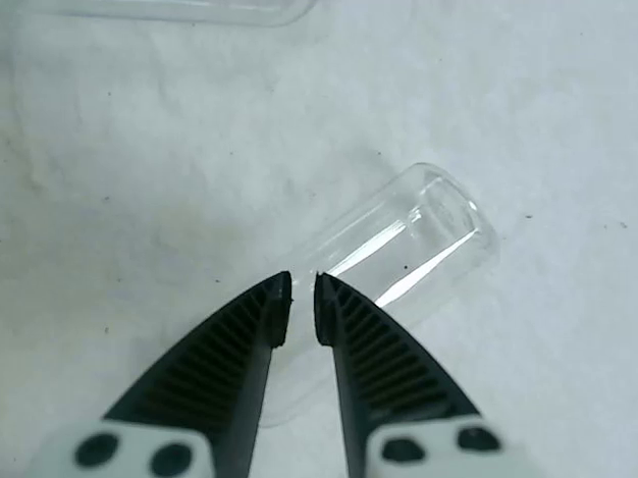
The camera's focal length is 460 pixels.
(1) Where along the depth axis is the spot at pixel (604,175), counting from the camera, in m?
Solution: 0.219m, roughly.
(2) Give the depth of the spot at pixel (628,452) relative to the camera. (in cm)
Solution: 22.7cm, roughly.
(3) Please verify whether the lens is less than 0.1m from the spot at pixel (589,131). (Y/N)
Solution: N
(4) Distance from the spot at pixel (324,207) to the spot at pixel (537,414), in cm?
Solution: Around 13.8cm, point to point.
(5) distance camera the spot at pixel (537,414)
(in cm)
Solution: Its depth is about 21.7cm.
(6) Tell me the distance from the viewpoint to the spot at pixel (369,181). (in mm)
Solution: Roughly 201mm from the viewpoint.
